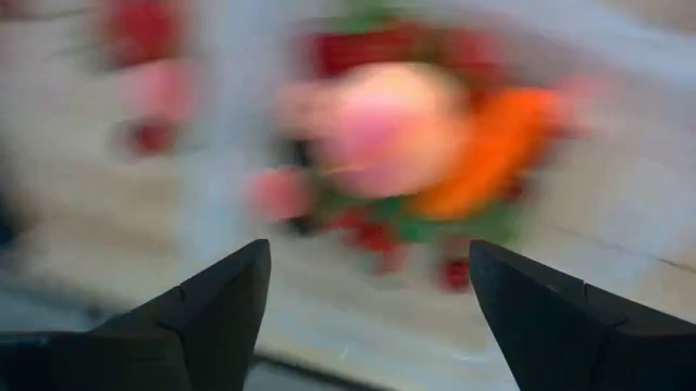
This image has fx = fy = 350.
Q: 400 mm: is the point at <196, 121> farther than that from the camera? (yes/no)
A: No
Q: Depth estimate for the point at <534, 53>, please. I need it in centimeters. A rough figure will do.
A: Roughly 16 cm
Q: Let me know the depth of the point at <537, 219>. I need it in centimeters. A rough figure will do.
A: Roughly 20 cm
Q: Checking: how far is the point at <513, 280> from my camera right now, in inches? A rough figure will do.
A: Roughly 3 in
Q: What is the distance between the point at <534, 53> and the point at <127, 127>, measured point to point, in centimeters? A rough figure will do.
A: Roughly 23 cm
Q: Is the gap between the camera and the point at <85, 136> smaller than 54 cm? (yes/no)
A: Yes
